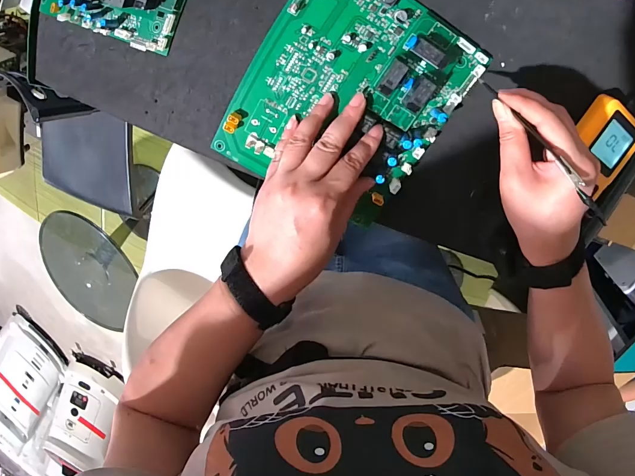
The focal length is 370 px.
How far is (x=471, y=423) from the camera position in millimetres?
201

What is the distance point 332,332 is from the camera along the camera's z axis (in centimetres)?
33.2

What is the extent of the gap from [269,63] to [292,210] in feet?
0.413

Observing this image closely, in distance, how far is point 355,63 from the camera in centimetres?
27.9

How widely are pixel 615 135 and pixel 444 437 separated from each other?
0.313 meters

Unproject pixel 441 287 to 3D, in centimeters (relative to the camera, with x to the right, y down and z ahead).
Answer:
(15.9, 6.6, 45.7)

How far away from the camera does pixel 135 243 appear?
52.62 inches

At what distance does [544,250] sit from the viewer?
22.9 centimetres

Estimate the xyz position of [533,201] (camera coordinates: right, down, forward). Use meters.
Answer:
(0.145, -0.023, 0.219)

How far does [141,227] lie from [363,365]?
51.50 inches

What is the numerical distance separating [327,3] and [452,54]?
11.4cm

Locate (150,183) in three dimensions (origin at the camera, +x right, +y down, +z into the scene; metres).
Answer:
(-0.676, -0.190, 1.346)

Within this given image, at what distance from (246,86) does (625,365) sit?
39.71 inches

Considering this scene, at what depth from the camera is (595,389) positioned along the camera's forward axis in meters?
0.263

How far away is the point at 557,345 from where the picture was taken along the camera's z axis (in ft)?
0.879

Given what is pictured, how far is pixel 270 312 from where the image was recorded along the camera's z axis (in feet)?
0.976

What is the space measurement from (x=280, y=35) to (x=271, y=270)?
186mm

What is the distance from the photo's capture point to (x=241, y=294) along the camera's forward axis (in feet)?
0.943
